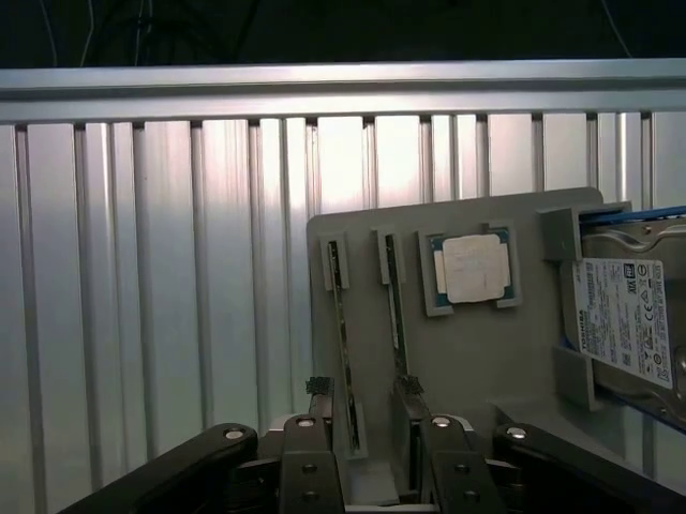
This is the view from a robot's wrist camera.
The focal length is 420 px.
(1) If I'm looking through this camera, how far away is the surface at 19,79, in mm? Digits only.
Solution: 281
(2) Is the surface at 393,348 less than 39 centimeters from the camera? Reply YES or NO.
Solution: YES
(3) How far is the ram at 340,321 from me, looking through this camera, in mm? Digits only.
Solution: 277
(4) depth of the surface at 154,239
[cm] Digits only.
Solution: 28.8
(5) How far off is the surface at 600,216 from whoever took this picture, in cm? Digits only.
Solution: 25.0
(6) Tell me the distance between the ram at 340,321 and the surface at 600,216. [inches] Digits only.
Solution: 6.7
